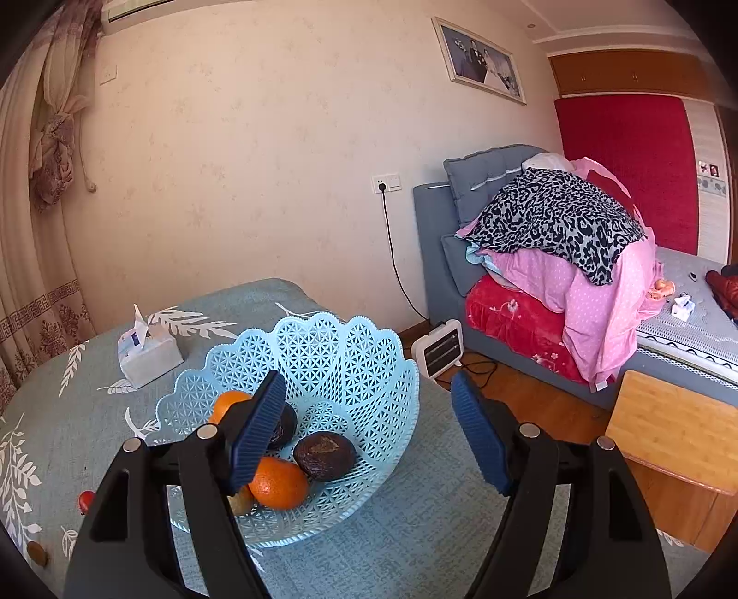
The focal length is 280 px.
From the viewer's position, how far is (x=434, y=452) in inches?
6.75

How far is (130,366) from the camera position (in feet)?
0.909

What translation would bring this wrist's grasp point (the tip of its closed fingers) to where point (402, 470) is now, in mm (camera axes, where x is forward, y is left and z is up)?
(36, -24, -76)

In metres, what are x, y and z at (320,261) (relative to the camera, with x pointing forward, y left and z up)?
(1.312, 0.212, 0.189)

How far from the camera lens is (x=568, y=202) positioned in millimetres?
936

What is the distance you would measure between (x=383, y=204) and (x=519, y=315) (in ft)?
2.816

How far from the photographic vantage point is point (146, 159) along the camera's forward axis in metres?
0.794

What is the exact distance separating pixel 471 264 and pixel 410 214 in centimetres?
43.5

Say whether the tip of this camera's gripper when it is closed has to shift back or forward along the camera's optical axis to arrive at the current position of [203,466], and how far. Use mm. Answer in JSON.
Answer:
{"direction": "back", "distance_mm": 75}

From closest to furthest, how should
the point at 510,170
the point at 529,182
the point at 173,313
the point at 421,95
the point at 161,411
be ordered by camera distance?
the point at 161,411 < the point at 173,313 < the point at 529,182 < the point at 421,95 < the point at 510,170

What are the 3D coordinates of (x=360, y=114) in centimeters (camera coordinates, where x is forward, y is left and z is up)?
(121.6, 2.9, 95.3)

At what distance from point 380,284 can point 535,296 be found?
0.789m

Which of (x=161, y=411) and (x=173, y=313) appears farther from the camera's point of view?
(x=173, y=313)

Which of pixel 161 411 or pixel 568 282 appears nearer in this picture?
pixel 161 411

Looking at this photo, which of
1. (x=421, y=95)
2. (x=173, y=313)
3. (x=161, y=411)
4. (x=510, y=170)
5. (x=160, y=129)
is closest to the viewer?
(x=161, y=411)

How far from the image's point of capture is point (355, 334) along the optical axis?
247mm

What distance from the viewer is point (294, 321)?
0.896 ft

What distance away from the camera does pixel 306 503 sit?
14.9 cm

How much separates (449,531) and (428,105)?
1.873 metres

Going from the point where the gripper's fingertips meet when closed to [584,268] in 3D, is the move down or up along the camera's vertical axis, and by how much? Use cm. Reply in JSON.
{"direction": "up", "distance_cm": 15.3}

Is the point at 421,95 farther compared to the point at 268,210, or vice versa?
the point at 421,95

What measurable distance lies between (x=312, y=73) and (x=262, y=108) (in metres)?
0.330

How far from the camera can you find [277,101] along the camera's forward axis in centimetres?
100.9

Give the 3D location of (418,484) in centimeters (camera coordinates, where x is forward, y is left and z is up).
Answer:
(15.2, -3.3, -11.6)

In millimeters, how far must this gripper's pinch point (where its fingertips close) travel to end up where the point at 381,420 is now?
77

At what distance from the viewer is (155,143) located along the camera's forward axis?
793 millimetres

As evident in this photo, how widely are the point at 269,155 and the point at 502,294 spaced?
122.5 centimetres
